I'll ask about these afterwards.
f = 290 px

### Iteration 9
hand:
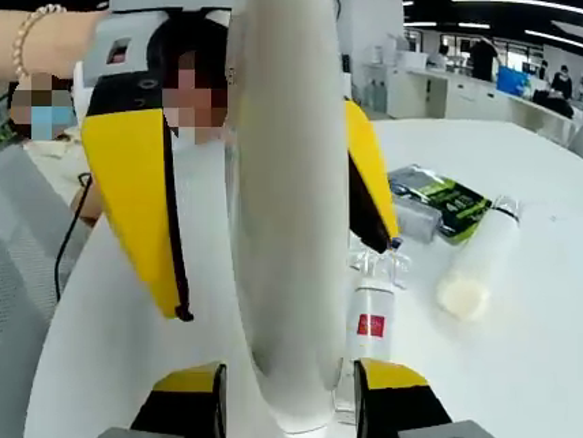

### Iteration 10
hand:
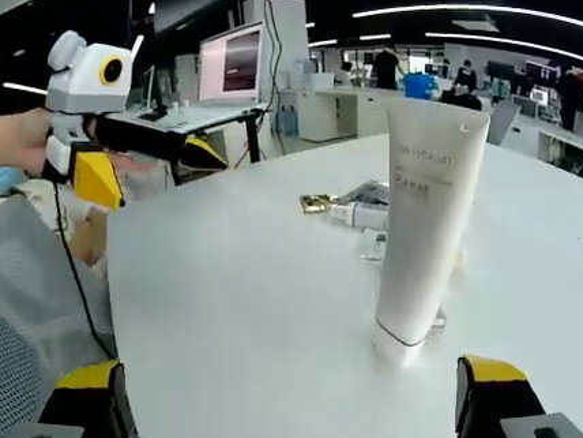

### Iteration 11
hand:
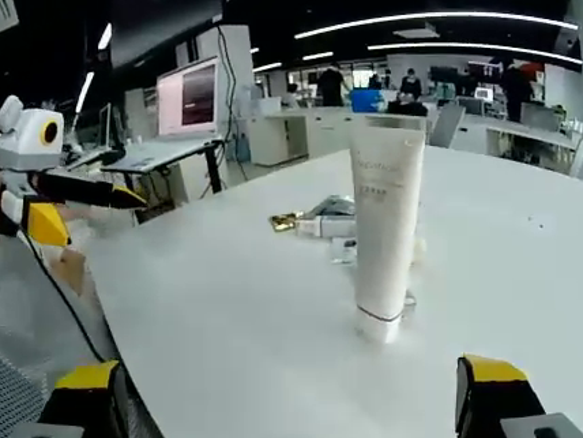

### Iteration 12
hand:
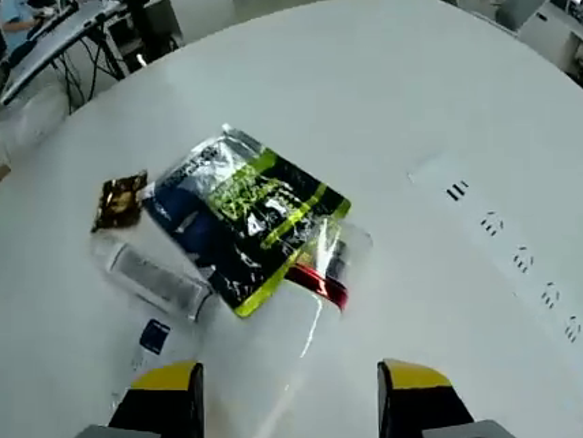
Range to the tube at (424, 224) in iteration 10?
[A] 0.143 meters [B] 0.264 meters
A

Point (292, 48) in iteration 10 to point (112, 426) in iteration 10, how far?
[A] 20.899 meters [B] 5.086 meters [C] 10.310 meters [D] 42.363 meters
B

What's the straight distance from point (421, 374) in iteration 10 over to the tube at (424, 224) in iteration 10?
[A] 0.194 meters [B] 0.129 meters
B

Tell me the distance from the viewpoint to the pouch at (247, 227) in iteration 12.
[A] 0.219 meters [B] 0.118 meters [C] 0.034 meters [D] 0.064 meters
A

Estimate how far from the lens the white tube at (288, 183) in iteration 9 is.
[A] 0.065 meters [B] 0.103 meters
A

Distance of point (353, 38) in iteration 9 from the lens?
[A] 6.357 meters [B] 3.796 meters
B

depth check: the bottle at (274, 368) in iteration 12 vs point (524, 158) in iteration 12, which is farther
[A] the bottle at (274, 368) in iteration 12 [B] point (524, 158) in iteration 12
B

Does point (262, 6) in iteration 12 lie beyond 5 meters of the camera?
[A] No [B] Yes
A

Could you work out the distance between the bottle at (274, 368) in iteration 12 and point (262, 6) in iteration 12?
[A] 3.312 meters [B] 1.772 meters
A

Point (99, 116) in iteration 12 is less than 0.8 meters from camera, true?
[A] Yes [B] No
A

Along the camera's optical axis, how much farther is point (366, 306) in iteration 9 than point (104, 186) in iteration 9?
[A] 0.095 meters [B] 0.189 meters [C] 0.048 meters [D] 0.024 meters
A

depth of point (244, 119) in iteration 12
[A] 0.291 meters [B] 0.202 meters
A

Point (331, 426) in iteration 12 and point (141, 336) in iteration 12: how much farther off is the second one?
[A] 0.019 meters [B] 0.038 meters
B

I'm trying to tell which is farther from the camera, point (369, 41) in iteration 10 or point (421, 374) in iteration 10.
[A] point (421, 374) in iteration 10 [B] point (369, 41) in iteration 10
B

